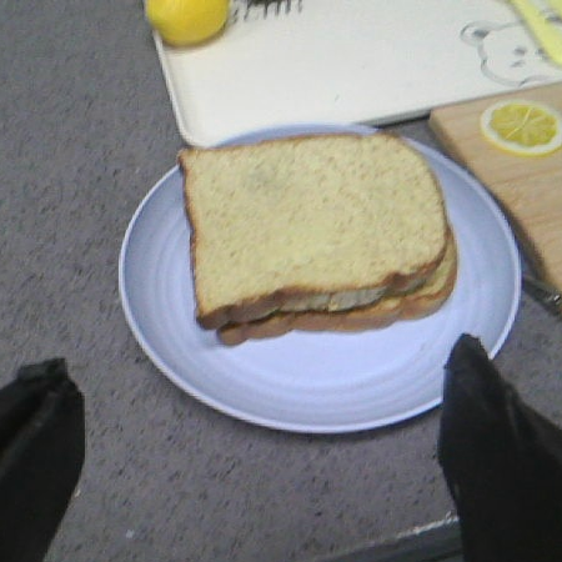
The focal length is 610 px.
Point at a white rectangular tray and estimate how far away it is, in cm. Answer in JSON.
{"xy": [290, 61], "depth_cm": 51.0}
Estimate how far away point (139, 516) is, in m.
0.294
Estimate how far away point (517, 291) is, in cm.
32.8
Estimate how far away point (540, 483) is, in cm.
8.0
